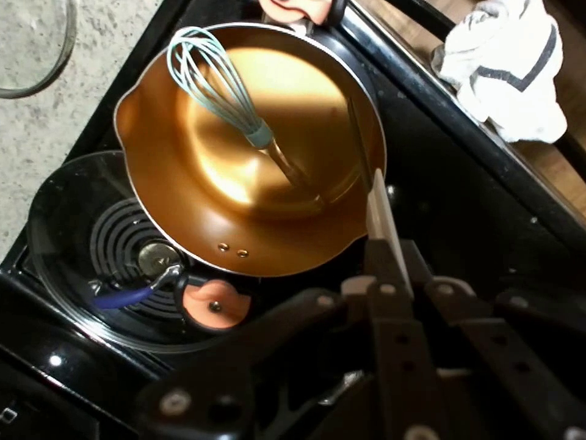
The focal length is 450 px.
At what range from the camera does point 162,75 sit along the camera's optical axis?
388 millimetres

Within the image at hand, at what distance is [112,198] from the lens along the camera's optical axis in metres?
0.566

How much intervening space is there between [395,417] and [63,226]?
0.609 meters

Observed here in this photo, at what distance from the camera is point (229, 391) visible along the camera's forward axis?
8.9cm

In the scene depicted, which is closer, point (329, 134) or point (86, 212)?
point (329, 134)

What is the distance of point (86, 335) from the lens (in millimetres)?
658

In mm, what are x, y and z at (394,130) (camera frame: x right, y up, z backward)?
(111, 97, -484)

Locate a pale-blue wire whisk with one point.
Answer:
(212, 86)

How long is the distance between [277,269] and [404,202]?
18.3 cm

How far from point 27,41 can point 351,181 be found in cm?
42.7

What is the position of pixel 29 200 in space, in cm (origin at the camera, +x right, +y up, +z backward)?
(-37.4, 2.7, -65.0)

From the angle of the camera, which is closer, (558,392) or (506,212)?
(558,392)

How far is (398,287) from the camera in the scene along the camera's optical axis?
0.421 ft

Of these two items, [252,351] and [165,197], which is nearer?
[252,351]

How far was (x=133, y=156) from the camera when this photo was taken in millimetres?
401

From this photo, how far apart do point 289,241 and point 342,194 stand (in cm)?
8.4

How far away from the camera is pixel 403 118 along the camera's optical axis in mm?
476

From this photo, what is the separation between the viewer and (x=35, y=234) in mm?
597
